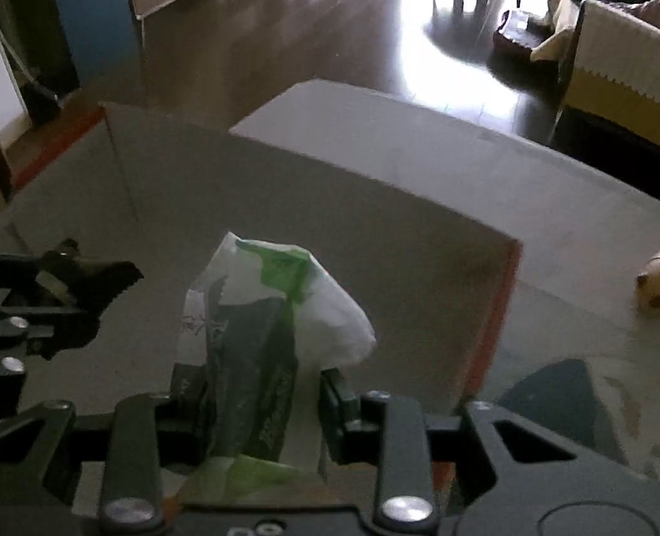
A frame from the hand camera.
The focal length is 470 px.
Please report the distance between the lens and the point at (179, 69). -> About 198.1 centimeters.
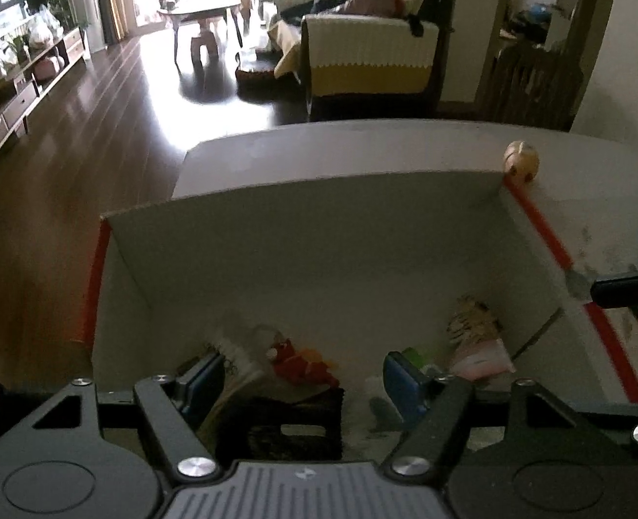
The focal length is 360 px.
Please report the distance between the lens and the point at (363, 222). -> About 25.5 centimeters.
